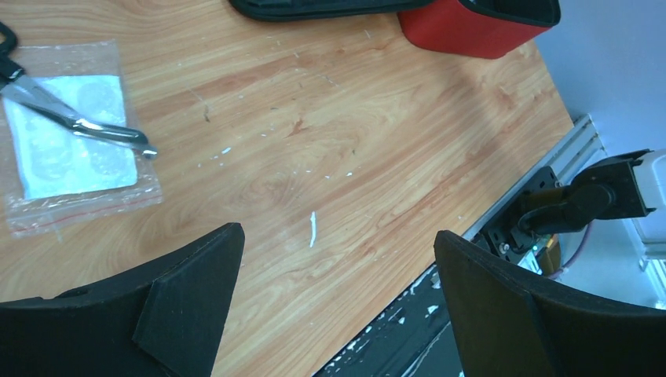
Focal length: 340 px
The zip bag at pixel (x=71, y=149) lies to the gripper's left.
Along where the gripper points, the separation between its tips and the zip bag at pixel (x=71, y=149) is 9.0 cm.
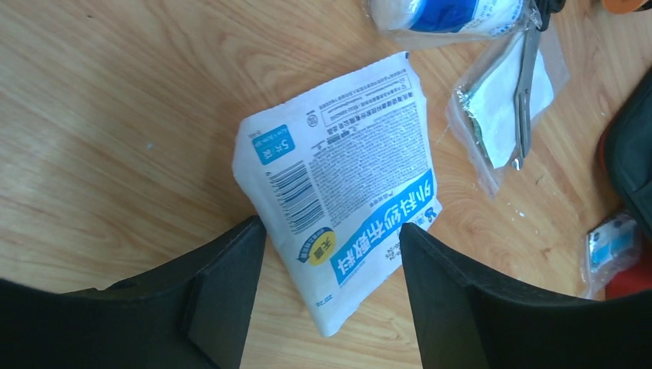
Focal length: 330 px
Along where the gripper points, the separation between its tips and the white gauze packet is 1.4 cm.
